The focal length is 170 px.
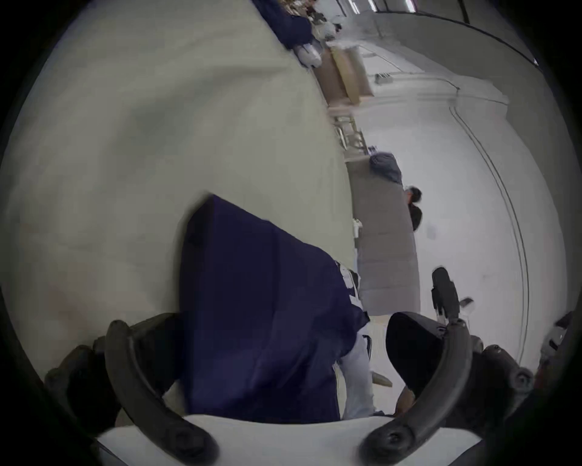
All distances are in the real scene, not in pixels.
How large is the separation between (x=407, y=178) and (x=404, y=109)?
6.307 ft

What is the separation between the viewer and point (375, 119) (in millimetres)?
2906

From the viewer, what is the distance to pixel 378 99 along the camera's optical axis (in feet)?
8.373

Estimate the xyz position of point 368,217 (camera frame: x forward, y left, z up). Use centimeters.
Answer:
(103.1, -49.5, 10.1)

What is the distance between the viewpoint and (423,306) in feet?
5.287

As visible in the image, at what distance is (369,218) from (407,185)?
1.798m

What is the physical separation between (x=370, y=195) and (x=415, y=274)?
1.917 ft

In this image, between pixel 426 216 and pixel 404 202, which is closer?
pixel 404 202

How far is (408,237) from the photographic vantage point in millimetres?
891

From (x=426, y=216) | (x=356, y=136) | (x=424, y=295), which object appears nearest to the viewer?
(x=424, y=295)

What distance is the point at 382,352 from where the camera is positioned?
5.188 feet

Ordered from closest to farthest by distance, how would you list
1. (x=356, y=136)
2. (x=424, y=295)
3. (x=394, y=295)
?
1. (x=394, y=295)
2. (x=424, y=295)
3. (x=356, y=136)

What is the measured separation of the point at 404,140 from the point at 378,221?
2703mm

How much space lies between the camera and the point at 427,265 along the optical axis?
68.80 inches

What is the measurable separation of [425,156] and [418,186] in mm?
705

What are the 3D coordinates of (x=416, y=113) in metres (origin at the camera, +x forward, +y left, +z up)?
(2.495, -2.730, 2.622)

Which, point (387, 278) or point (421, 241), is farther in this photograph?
point (421, 241)

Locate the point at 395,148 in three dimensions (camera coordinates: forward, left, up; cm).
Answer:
(248.8, -187.2, 152.8)

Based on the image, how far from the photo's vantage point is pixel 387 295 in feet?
2.799

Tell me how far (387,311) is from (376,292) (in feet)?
0.435

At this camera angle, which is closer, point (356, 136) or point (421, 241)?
point (421, 241)

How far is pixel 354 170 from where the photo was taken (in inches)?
46.97

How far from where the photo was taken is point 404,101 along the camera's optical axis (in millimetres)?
2370
